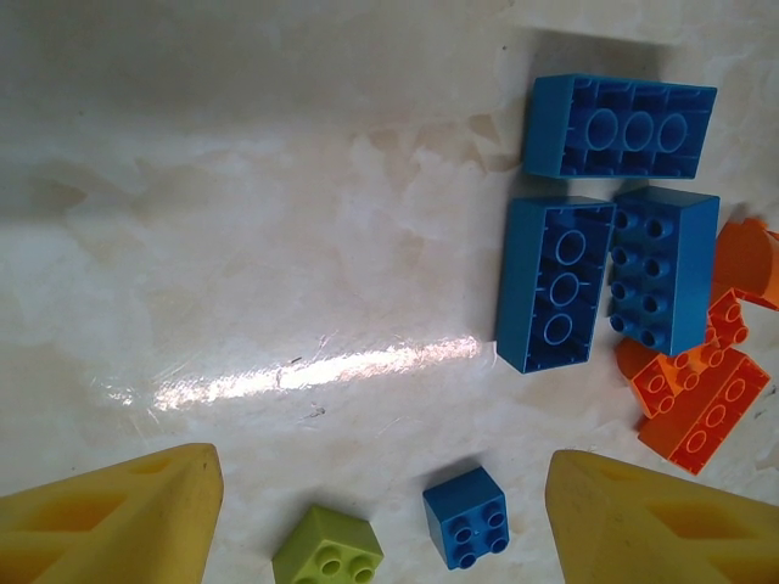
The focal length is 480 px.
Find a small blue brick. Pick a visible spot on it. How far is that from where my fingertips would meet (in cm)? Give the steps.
Where the fingertips would meet: pixel (385, 470), depth ≈ 9.4 cm
Small blue brick: pixel (466, 505), depth ≈ 20.6 cm
Forward = object depth - fingertip depth = 20.6 - 9.4 = 11.2 cm
Right of the fingertips ≈ 3.6 cm
Down from the fingertips ≈ 5.6 cm
Total distance = √(forward² + right² + down²) = √(11.2² + 3.6² + 5.6²) = 13.0 cm
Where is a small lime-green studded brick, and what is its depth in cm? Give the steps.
Location: (331, 548)
Edges: (284, 544), (377, 544)
Size in the image = 377 - 284 = 93 px
True size ≈ 3.8 cm
Depth = focal length × true size / size in the image = 480 × 3.8 / 93 = 19.6 cm
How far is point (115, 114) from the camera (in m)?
0.130
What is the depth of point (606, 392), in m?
0.237
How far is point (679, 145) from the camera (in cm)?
17.0
